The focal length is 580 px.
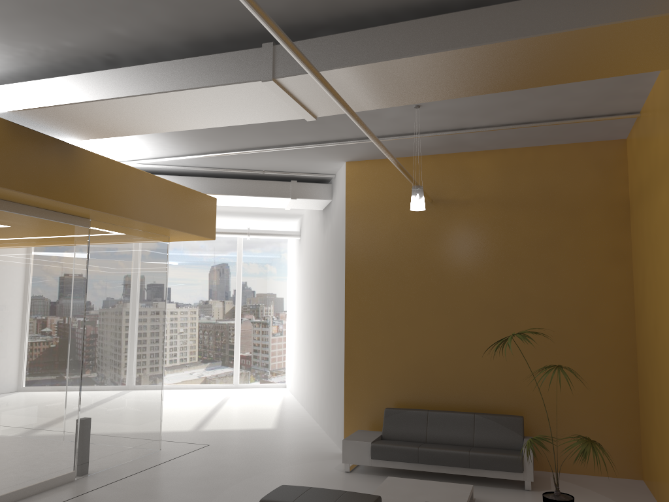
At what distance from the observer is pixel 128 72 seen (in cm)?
532

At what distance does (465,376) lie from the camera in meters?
8.28

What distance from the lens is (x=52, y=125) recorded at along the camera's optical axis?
20.3 feet

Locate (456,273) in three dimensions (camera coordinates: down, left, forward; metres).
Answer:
(0.33, -1.79, 8.48)

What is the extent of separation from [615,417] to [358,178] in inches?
194

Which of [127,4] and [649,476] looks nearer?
[127,4]

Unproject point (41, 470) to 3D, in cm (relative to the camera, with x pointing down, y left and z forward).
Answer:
(254, 340, 672)

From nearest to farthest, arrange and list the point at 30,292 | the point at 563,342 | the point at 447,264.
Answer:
the point at 30,292 → the point at 563,342 → the point at 447,264

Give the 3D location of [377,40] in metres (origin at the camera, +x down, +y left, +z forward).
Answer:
(-1.65, -0.34, 4.55)

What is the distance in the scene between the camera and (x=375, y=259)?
891 centimetres

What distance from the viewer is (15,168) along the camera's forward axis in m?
5.90

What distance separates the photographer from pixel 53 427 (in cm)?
690

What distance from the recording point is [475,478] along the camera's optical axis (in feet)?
24.4

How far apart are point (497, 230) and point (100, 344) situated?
224 inches

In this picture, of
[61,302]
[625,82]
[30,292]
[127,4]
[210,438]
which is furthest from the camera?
[210,438]

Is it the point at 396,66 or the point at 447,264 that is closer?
the point at 396,66

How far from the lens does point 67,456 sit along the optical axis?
710cm

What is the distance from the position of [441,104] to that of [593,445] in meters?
3.91

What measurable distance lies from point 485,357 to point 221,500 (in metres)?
4.04

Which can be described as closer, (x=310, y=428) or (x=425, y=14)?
(x=425, y=14)

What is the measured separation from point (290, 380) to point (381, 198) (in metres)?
8.18

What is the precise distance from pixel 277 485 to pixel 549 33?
5.75 metres

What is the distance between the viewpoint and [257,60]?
4889 millimetres
